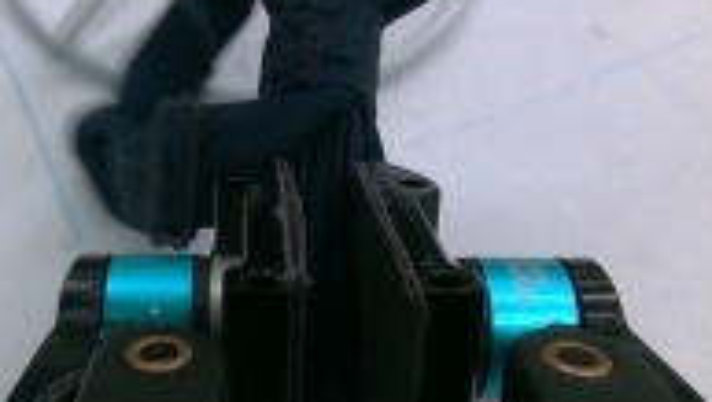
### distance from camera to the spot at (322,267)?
9.4 cm.

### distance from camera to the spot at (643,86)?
21.2 cm.

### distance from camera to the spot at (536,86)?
20.7 cm.

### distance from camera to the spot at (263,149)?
9.3 cm.

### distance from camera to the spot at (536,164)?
19.3 cm.

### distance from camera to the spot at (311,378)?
9.3 cm.

